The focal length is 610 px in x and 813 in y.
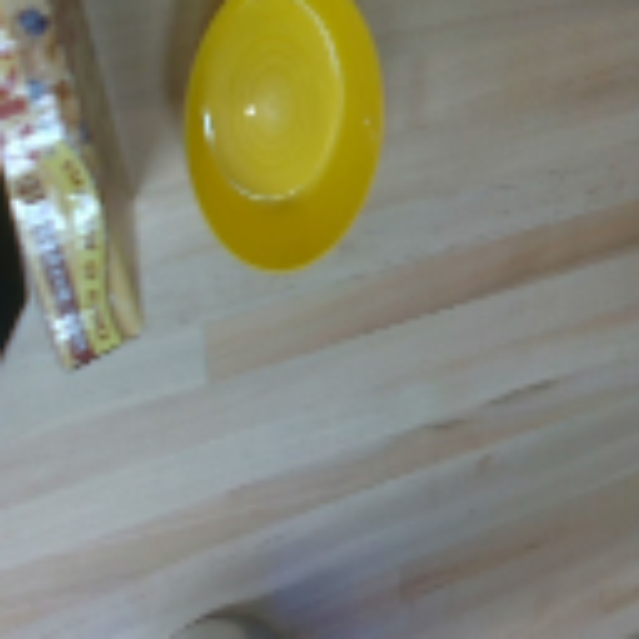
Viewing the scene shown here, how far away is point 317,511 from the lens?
506 mm

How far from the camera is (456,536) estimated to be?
56.1 cm

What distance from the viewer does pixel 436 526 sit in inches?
21.65

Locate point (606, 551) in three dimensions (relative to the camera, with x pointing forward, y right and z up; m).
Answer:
(0.630, 0.290, -0.177)

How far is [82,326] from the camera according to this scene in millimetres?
267

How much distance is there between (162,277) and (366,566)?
270 mm

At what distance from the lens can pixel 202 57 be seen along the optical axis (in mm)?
342

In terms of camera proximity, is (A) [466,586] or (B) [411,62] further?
(A) [466,586]

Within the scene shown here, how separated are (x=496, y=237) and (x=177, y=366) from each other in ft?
0.81

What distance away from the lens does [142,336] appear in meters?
0.41

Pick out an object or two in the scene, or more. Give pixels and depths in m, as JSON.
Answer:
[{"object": "nutrition bar", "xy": [62, 197], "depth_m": 0.251}, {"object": "yellow bowl", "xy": [282, 127], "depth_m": 0.398}]

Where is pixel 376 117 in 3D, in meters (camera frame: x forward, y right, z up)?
(0.375, 0.034, 0.091)

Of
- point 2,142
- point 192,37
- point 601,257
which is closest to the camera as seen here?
point 2,142

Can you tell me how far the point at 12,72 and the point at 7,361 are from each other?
0.661 ft

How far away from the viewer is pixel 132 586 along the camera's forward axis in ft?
1.56

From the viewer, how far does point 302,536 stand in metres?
0.51

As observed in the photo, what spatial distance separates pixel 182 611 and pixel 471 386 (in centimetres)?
27.1

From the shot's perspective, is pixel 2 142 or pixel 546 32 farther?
pixel 546 32
